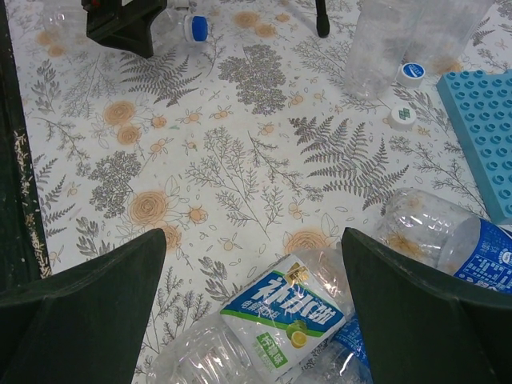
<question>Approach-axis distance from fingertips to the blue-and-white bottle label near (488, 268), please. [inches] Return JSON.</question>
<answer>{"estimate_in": 1.1}</answer>
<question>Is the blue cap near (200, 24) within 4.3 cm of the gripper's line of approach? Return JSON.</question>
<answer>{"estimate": false}</answer>
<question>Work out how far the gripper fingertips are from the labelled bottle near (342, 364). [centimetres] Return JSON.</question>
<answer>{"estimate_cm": 12.8}</answer>
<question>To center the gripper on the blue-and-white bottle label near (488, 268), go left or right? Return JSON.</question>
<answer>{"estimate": "right"}</answer>
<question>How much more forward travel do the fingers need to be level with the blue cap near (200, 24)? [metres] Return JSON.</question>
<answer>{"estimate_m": 0.353}</answer>
